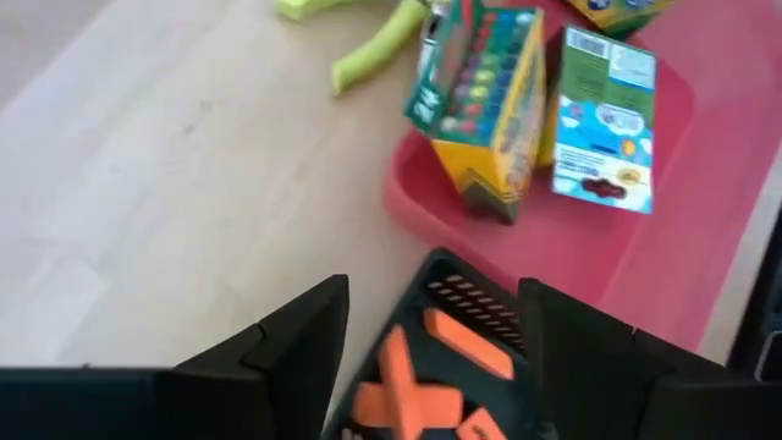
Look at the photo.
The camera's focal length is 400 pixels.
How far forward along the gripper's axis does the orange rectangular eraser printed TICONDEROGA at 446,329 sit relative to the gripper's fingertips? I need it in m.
approx. 0.096 m

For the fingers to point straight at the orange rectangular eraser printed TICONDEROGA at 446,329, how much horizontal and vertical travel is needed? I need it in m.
0.019 m right and 0.078 m down

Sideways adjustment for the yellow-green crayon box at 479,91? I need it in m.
0.026 m right

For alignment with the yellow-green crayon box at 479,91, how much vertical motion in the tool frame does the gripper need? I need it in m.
0.051 m up

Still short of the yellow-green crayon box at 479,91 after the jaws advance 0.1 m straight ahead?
nope

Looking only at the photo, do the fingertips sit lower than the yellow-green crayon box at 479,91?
yep

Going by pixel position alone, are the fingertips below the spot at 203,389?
nope

